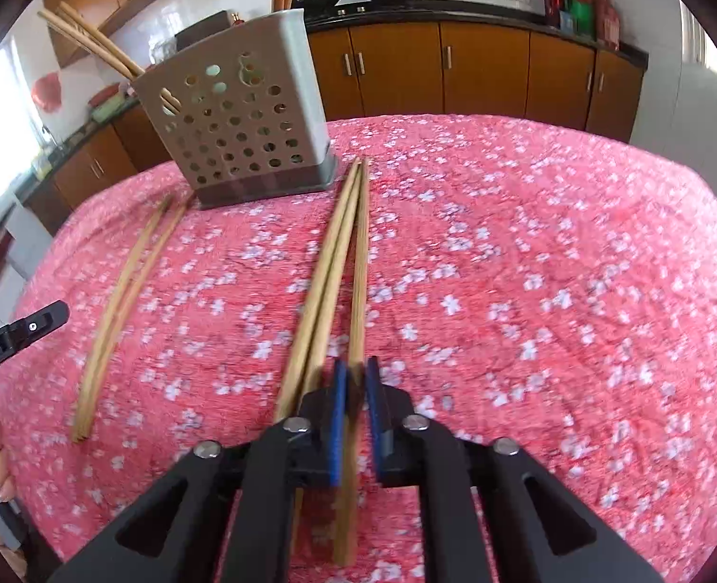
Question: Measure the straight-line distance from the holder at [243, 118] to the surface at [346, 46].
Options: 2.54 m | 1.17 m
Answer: 1.17 m

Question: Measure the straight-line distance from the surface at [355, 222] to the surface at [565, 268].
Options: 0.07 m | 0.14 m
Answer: 0.14 m

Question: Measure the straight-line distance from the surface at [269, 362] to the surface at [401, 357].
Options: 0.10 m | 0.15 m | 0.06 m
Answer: 0.06 m

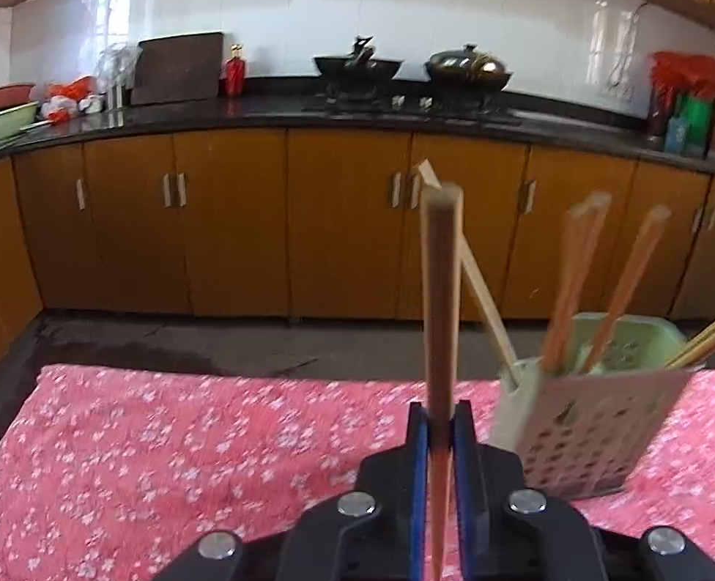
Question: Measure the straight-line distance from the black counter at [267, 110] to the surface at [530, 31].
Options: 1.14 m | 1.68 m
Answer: 1.14 m

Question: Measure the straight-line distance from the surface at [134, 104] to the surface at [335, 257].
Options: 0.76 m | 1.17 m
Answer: 1.17 m

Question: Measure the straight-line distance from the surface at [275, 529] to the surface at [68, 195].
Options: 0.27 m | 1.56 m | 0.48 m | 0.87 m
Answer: 1.56 m

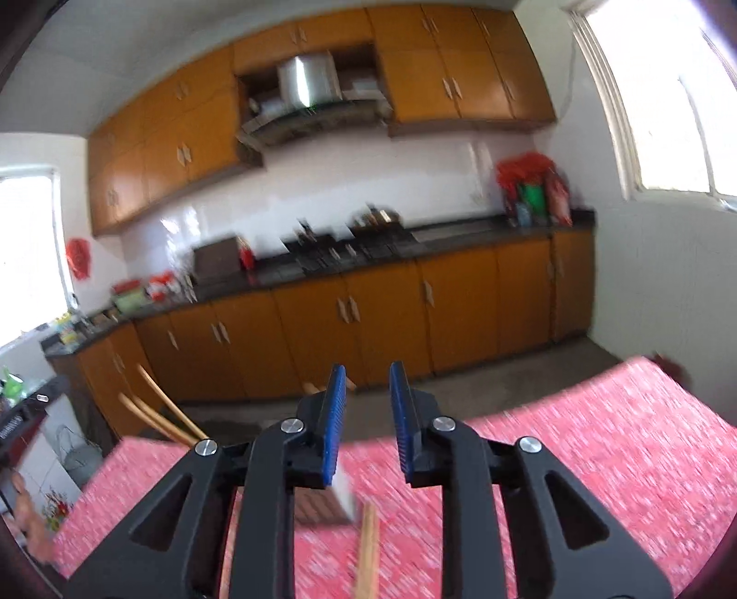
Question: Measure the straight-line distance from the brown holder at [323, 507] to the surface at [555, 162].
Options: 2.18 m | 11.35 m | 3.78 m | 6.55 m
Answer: 2.18 m

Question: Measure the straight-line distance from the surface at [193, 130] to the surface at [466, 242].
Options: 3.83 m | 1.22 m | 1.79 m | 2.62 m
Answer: 1.79 m

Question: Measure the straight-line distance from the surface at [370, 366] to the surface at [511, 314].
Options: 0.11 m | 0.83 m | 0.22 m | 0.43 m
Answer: 0.83 m

